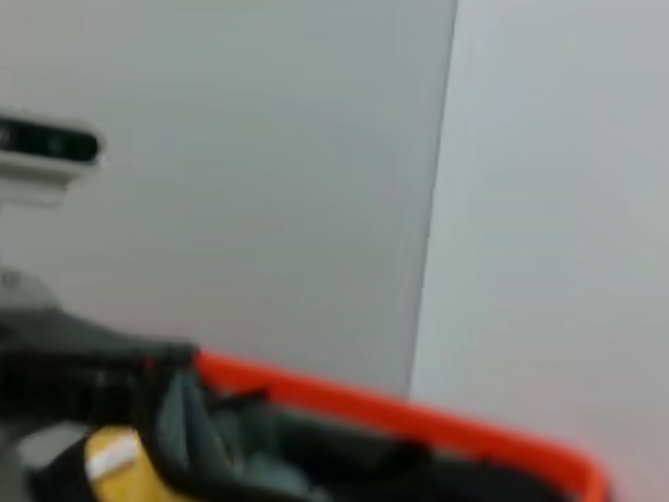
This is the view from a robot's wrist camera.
Question: please estimate depth for the surface at (x=168, y=209)
Use millimetres. Use a full sentence.
Answer: Looking through the camera, the surface at (x=168, y=209) is about 759 mm away.

Question: dist the surface at (x=492, y=44) to the teal-grey cloth at (x=254, y=434) (millimetres)? Use a full sentence.
Answer: Between the surface at (x=492, y=44) and the teal-grey cloth at (x=254, y=434), the distance is 360 mm.

Question: The surface at (x=539, y=482) and the teal-grey cloth at (x=254, y=434): which one is nearer to the camera? Use a full sentence.
Answer: Comparing how far the surface at (x=539, y=482) and the teal-grey cloth at (x=254, y=434) are from the camera, the nearer is the surface at (x=539, y=482).

Question: Depth check: is the surface at (x=626, y=229) in front of the surface at (x=492, y=44) from the camera's point of view? Return a boolean.
Answer: true

Question: how far is the surface at (x=414, y=6) from the surface at (x=168, y=209) in real life
Use millimetres. Reply in plain English.
Answer: Straight-line distance, the surface at (x=168, y=209) to the surface at (x=414, y=6): 265 mm.

Question: The surface at (x=535, y=177) — depth (millimetres)? Use a full sentence.
Answer: The estimated depth of the surface at (x=535, y=177) from the camera is 713 mm.

Question: The surface at (x=495, y=289) is how far from the camera (millimetres)? Use a full sentence.
Answer: Seen from the camera, the surface at (x=495, y=289) lies at a depth of 755 mm.

